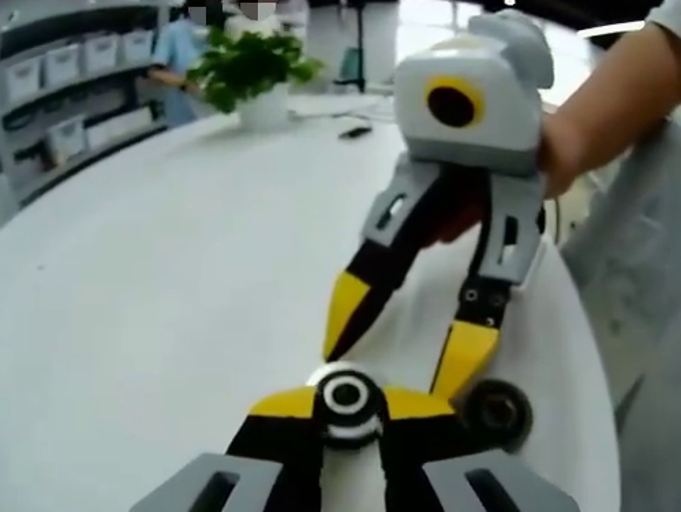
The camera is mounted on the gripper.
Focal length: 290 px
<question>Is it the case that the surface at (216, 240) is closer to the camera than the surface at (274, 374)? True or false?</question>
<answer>False.</answer>
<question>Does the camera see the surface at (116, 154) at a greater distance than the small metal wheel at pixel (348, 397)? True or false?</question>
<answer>True.</answer>
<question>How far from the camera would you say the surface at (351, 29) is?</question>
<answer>Roughly 3.372 m.</answer>
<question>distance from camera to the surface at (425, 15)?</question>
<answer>Roughly 3.277 m.</answer>
